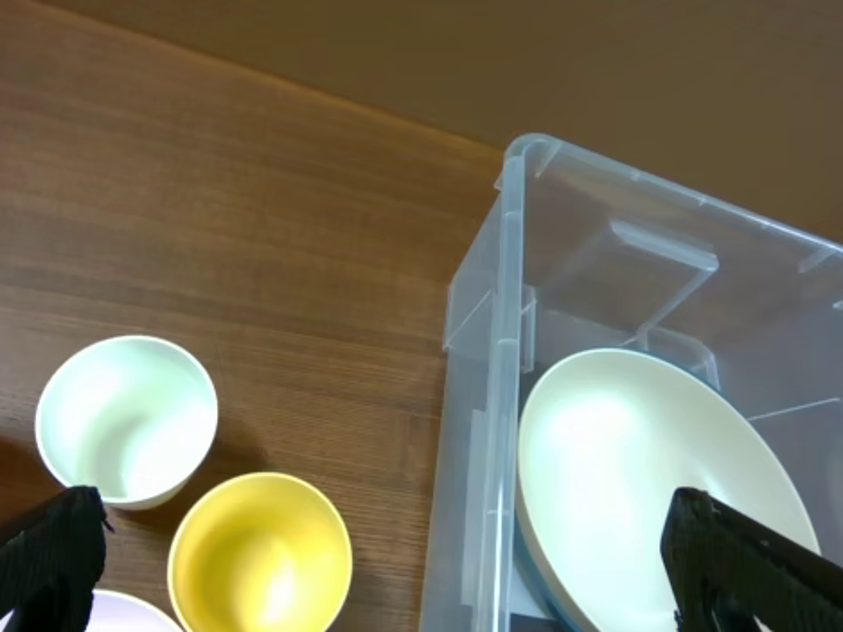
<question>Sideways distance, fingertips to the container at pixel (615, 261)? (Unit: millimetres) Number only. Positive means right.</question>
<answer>+161</answer>
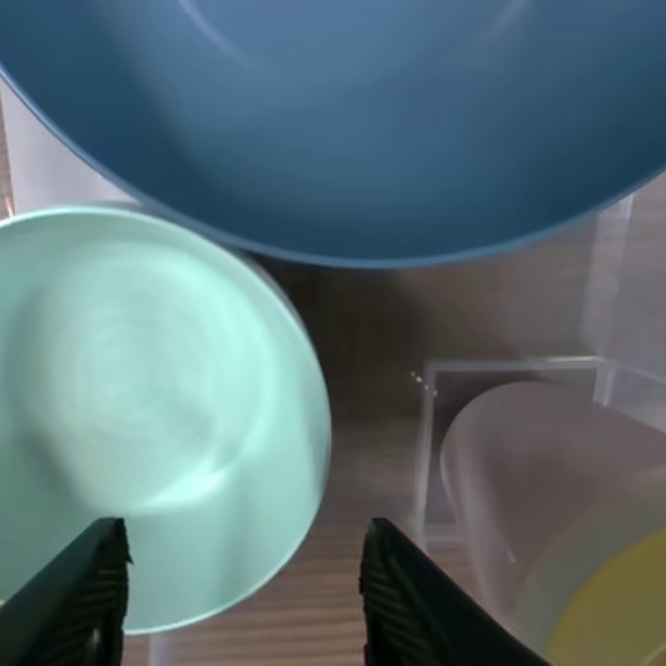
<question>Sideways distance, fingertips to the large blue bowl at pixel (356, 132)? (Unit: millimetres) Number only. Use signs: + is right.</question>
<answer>+31</answer>
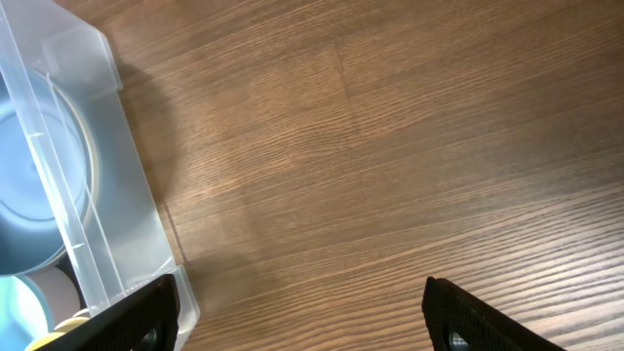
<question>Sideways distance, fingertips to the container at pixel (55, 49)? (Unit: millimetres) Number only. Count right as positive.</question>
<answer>-214</answer>
